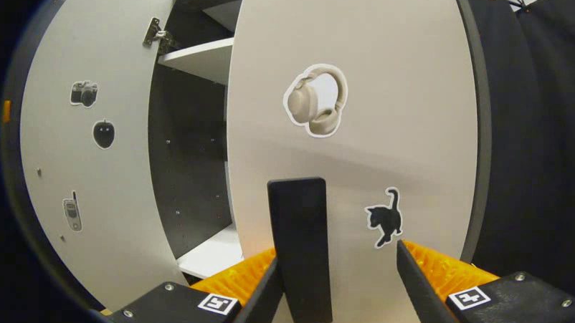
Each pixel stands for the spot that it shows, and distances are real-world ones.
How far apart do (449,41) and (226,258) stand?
592 millimetres

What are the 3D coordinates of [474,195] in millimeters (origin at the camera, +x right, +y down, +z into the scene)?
(221, 56, 205)

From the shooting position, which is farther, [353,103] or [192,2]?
[192,2]

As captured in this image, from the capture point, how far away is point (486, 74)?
17.5 centimetres

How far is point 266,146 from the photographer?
0.21 meters

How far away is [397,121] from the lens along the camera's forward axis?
7.84 inches

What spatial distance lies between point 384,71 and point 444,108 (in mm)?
81

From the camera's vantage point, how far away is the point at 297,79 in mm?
199

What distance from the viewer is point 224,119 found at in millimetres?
607

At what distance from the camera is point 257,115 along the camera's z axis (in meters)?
0.21

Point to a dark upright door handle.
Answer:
[301,251]

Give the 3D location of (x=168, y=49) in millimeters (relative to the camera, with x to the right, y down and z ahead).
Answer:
(-257, -239, 363)

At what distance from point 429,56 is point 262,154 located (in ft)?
0.69

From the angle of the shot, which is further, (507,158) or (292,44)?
(507,158)

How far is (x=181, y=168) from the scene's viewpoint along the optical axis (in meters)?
0.47

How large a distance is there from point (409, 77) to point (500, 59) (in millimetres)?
771

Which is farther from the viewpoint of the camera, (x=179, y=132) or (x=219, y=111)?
(x=219, y=111)

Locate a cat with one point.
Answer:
(386, 218)

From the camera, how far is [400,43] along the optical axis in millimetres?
184
